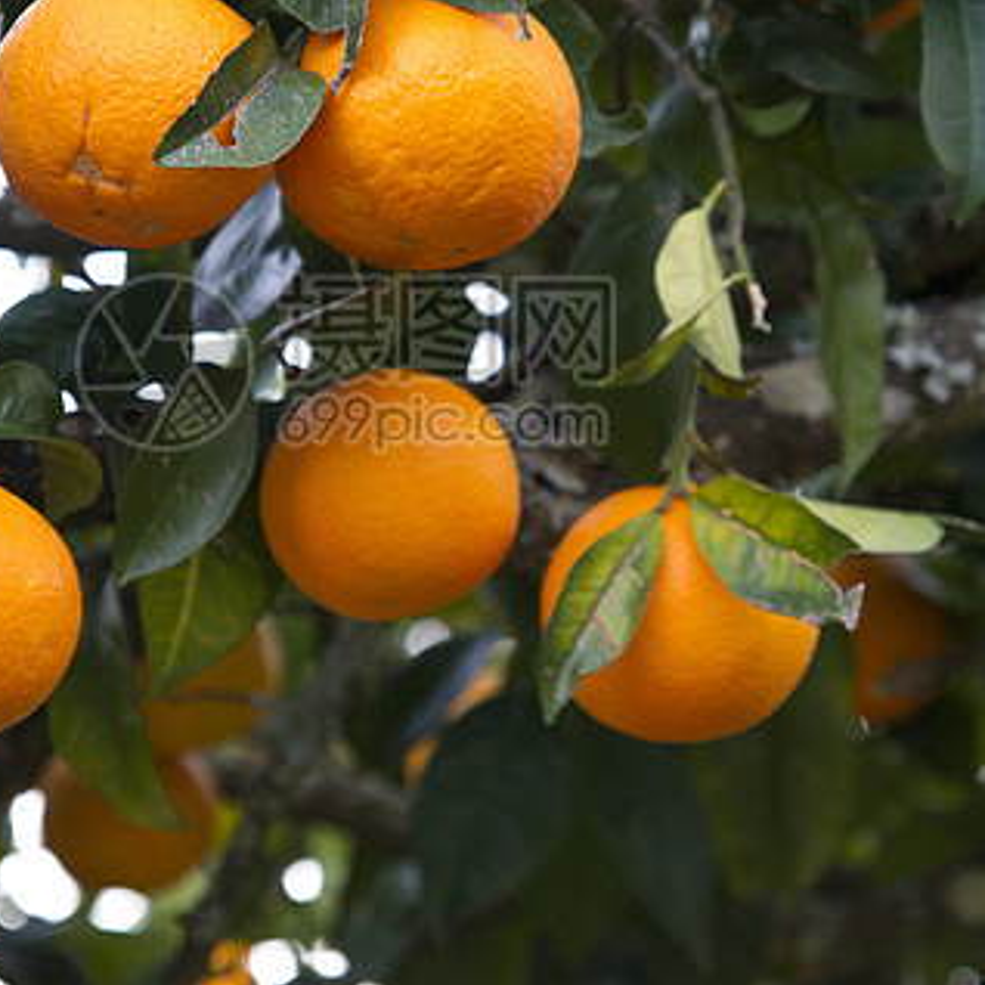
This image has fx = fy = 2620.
Q: Is the width of the orange near (435, 137) above 0.2 m? Return a boolean.
A: false
Q: length the green leaf near (850, 320) please
In m, please.
A: 0.093 m
Q: Tell me how far into the scene the green leaf near (850, 320) sits, measured from the camera. In m, please.
A: 0.814 m
